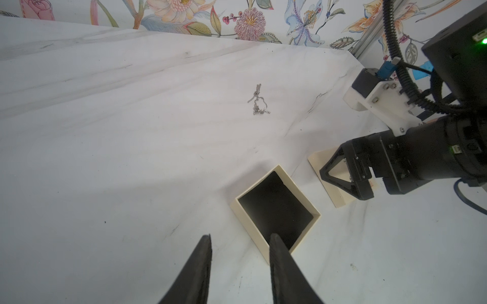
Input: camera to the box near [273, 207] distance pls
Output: 21.6 cm, roughly.
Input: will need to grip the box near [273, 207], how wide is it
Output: Approximately 8.5 cm.
